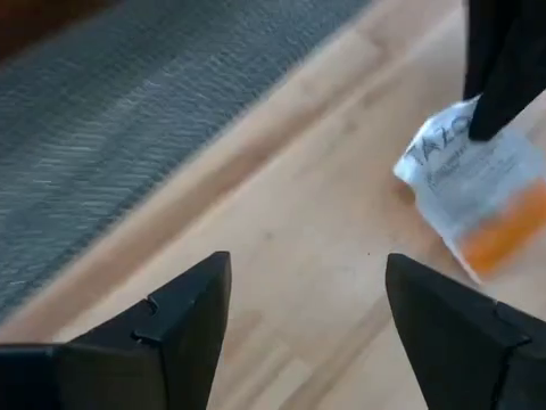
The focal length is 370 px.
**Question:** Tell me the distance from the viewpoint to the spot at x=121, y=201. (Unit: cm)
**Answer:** About 18.4 cm.

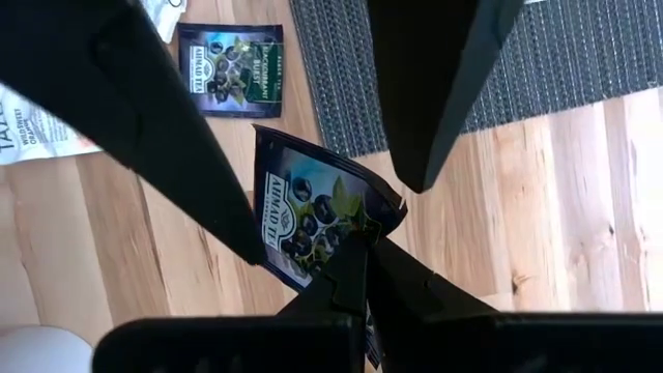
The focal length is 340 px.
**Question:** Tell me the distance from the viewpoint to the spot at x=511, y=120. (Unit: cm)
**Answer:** About 25.3 cm.

